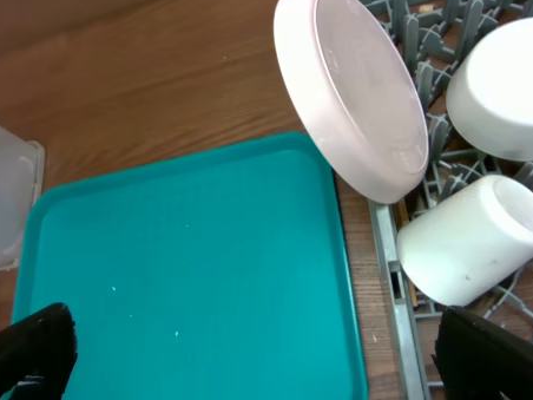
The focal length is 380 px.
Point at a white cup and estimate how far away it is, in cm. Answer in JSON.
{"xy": [466, 244], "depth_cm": 25.4}
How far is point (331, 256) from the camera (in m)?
0.379
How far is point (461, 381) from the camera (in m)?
0.085
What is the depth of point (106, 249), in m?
0.470
